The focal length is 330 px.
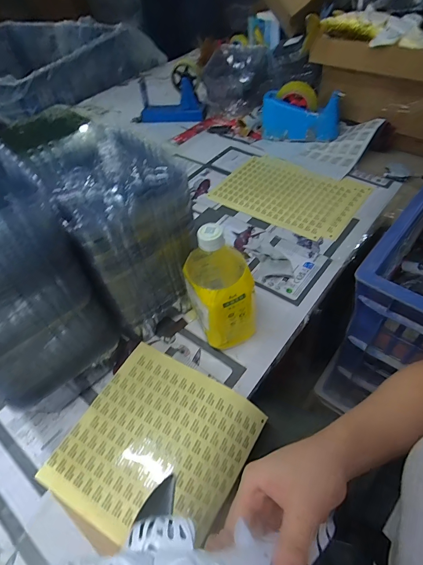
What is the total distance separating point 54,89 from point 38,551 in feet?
4.568

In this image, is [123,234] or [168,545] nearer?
[168,545]

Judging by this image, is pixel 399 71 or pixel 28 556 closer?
pixel 28 556

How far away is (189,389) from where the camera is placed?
0.457m

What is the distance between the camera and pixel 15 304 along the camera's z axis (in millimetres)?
325

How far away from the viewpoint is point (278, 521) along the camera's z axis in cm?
27.2

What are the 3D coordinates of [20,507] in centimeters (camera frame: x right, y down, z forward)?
(-22.4, 26.5, 38.9)

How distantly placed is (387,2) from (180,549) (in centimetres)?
103.7

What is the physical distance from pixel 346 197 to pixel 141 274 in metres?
0.525

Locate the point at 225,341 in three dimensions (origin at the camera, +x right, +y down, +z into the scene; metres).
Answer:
(0.022, 0.088, 0.482)

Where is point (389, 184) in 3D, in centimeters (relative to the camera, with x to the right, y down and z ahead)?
(41.7, -22.7, 75.0)

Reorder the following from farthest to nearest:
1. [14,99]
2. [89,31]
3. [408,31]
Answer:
[89,31]
[14,99]
[408,31]

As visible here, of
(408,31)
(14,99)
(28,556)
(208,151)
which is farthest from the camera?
(14,99)

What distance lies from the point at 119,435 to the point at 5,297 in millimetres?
227

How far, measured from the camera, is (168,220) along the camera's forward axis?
16.04 inches

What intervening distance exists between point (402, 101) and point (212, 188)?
19.38 inches

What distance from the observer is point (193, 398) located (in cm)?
44.7

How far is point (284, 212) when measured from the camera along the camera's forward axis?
0.710 meters

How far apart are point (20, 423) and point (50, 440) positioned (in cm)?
5.6

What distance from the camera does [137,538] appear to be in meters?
0.194

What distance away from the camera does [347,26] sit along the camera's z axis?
0.727 meters

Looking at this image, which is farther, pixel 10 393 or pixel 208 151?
pixel 208 151

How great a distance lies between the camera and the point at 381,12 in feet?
2.379
